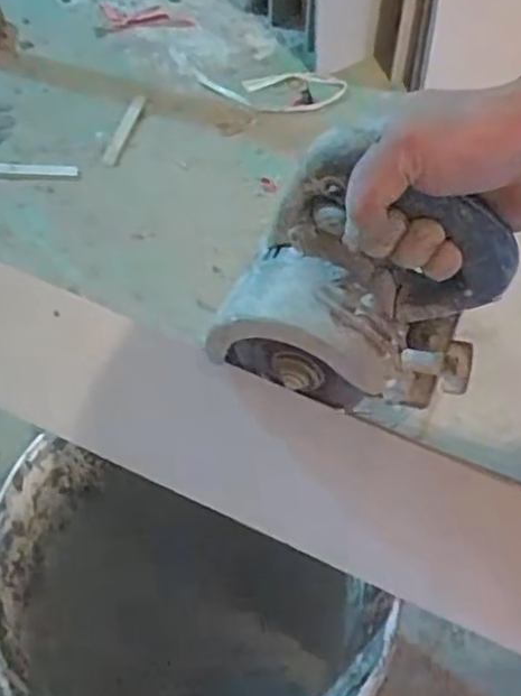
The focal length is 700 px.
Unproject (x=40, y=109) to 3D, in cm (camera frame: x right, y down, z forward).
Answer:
(-37.5, -40.7, 119.2)

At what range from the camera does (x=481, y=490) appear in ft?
1.507

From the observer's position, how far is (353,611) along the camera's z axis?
2.057ft

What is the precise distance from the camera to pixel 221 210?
1128 millimetres

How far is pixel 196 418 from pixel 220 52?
1.018m

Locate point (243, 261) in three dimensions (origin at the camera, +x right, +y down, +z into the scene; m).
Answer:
(-0.026, -0.135, 1.093)

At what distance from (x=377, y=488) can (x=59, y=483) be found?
28.4cm

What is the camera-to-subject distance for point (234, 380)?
47.9cm

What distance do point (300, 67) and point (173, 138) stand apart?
0.304 m

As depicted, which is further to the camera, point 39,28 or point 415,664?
point 39,28

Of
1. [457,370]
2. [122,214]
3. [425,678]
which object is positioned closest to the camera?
[457,370]

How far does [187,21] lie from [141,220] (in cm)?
51.1

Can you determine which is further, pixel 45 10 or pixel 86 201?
pixel 45 10

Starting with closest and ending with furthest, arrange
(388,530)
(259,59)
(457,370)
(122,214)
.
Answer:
(457,370) < (388,530) < (122,214) < (259,59)

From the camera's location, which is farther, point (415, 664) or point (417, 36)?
point (417, 36)

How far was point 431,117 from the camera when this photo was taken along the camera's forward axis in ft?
1.113

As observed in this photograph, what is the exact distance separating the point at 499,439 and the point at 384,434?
0.553 meters

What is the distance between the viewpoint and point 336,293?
1.343 ft

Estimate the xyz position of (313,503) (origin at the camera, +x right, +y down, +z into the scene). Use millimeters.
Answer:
(37, 110, 493)

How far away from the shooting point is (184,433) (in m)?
0.491

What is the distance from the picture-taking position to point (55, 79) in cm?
128.0

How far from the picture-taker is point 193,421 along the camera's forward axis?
0.488 m

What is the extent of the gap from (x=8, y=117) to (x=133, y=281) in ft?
1.318
